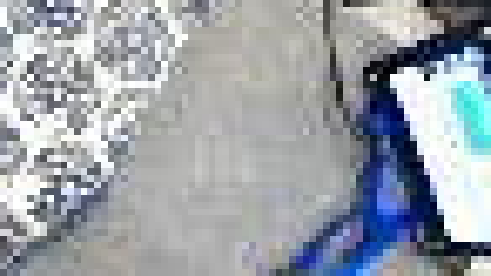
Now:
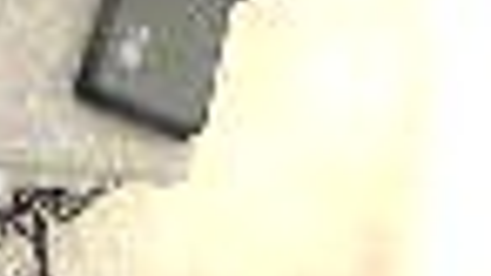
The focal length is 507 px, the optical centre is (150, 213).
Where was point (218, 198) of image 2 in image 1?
out of view
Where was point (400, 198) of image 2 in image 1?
out of view
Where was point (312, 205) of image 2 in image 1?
out of view
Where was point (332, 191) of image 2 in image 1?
out of view
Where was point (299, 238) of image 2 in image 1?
out of view
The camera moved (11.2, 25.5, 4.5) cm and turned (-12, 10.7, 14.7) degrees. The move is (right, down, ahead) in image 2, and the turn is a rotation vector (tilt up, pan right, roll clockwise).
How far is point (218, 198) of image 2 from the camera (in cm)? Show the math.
Match in image 1: out of view, so can't triangulate
Depth ≈ 101.1 cm
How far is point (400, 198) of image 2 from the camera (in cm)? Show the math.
Match in image 1: out of view, so can't triangulate
Depth ≈ 121.2 cm
